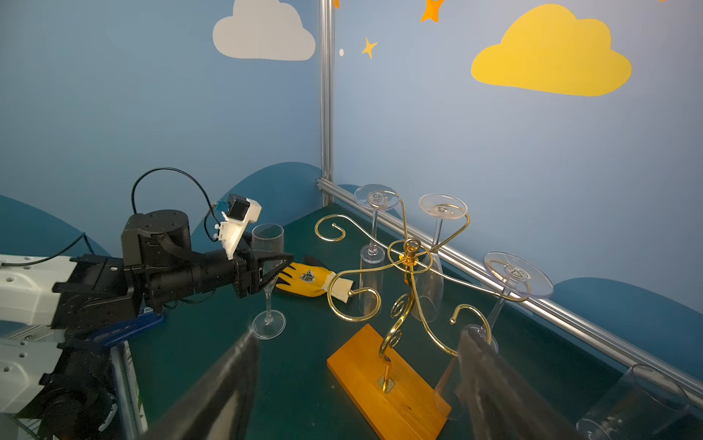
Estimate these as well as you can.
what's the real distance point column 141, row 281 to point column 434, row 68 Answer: approximately 69.7 cm
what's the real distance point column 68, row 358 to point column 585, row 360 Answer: approximately 96.1 cm
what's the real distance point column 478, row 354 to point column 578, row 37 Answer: approximately 58.2 cm
